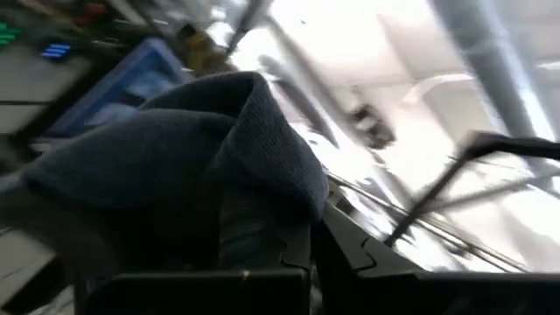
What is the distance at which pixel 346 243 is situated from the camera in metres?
0.07

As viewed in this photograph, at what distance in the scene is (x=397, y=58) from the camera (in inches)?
111.96

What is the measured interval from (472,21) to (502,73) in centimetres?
36.9

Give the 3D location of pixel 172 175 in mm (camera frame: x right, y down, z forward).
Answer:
(-44, 6, 115)

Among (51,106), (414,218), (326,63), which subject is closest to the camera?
(414,218)

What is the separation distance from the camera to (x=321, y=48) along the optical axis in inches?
145.17

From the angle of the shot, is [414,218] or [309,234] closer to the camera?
[309,234]

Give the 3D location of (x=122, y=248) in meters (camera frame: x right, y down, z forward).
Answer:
(-0.070, 0.039, 0.122)

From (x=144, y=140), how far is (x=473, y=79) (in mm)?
2119

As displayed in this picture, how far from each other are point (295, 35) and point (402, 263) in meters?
4.21

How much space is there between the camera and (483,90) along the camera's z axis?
1.77m

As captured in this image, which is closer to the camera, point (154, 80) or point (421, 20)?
point (154, 80)

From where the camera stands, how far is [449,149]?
3.25m

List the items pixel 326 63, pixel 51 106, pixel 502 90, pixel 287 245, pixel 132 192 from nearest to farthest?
1. pixel 287 245
2. pixel 132 192
3. pixel 51 106
4. pixel 502 90
5. pixel 326 63

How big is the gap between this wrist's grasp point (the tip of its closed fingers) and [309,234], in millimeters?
34

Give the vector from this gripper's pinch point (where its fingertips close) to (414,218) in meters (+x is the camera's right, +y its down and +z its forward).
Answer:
(0.296, 0.115, 0.544)

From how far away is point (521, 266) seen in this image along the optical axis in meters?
3.53

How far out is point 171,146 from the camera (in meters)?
0.11

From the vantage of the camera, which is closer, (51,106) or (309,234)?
(309,234)

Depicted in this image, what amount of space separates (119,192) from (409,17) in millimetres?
2823

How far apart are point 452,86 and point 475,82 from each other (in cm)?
93.2

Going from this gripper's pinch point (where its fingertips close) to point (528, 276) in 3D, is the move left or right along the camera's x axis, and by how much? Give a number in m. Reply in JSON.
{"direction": "right", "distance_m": 0.020}

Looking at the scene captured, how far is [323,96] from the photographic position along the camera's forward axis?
4.37 meters

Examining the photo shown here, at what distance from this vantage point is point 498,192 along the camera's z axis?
0.58 meters

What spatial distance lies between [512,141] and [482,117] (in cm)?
242.6

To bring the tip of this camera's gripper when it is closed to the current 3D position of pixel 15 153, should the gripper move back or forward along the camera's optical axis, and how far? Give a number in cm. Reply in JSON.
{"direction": "forward", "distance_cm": 69.6}

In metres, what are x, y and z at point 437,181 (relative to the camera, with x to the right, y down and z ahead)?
(0.368, 0.050, 0.670)
